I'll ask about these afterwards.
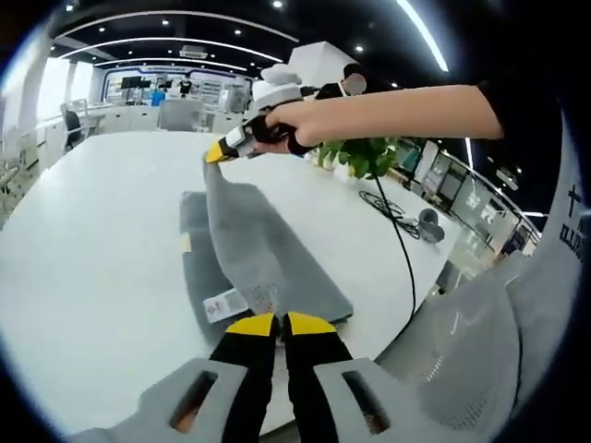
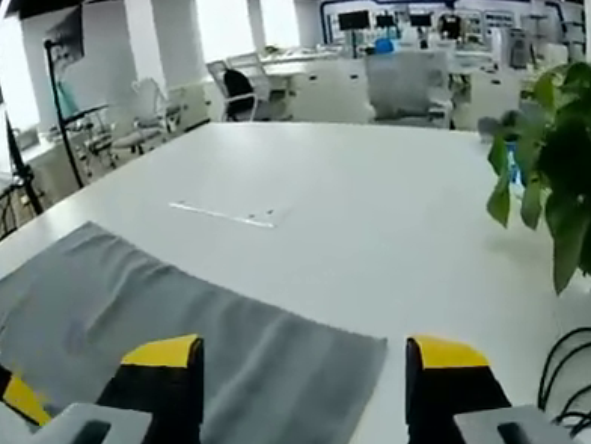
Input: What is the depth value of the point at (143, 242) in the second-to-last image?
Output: 234 mm
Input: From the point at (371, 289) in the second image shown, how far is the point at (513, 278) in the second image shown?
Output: 199 mm
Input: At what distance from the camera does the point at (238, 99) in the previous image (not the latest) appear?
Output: 2898 mm
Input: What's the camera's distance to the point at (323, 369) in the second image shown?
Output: 305 mm
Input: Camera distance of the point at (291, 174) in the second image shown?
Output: 723 mm
